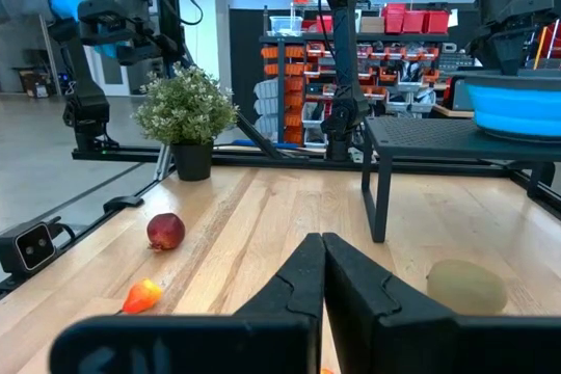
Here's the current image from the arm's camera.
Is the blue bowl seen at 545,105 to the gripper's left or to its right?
I'd say right.

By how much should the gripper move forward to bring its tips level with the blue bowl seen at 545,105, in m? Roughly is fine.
0.31 m from the fingertips.

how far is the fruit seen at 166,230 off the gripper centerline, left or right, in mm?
Just about 164 mm to the left.

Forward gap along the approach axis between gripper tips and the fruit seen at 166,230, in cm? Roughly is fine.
Still 28 cm.

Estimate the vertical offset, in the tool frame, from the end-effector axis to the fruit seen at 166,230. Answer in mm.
Shift 143 mm down.

